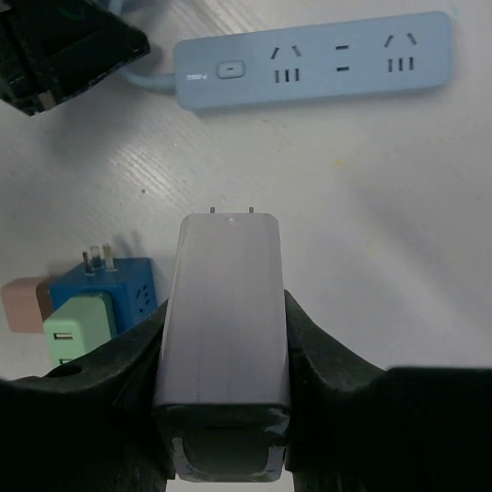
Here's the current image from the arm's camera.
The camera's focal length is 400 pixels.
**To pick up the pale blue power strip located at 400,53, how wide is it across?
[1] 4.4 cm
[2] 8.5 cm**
1

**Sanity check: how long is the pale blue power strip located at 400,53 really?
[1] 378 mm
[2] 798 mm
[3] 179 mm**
3

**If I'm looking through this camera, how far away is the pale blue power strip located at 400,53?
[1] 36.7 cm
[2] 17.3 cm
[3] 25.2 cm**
3

